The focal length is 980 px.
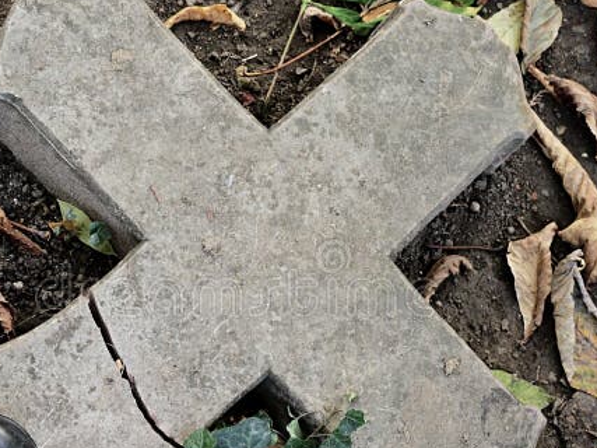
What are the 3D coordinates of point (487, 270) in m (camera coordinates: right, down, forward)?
(0.48, 0.12, 2.55)

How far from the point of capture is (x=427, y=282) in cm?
248

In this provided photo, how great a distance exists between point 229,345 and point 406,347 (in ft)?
1.31

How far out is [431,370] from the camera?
2.20m

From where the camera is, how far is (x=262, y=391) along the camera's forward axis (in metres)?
2.23

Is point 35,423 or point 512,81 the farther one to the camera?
point 512,81

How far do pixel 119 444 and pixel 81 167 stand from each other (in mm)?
605

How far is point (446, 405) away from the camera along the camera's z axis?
86.3 inches

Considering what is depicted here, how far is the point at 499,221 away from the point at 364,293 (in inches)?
22.1

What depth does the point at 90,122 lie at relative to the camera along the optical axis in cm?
216

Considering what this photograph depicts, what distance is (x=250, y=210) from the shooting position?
7.18ft

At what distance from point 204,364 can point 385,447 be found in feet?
1.42

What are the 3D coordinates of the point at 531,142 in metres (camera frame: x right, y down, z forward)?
(0.62, -0.22, 2.68)

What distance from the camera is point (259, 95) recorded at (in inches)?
99.4

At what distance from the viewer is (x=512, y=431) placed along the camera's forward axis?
2220 mm

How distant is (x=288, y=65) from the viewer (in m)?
2.57

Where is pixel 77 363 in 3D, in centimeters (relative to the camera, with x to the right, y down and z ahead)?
(-46, 29, 202)

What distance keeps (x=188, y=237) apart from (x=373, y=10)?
33.4 inches

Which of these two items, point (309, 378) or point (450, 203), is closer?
point (309, 378)

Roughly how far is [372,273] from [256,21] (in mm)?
798
